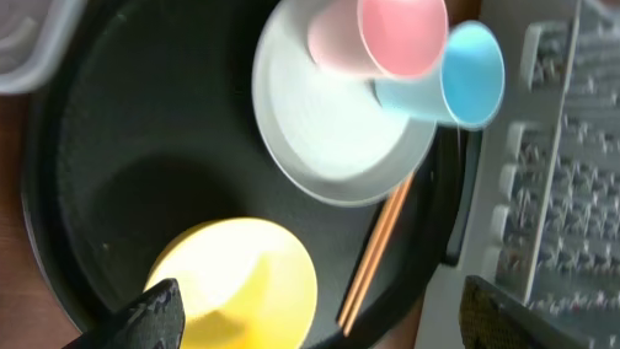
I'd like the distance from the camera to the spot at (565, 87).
~33.9 cm
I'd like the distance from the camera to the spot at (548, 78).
~35.2 cm
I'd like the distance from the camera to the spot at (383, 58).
~25.1 cm
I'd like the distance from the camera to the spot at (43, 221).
~23.6 cm
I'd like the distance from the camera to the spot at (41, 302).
~25.2 cm
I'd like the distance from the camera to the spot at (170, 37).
~26.9 cm
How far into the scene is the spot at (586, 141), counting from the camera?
~50.4 cm
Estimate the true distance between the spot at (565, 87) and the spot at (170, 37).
~32.8 cm
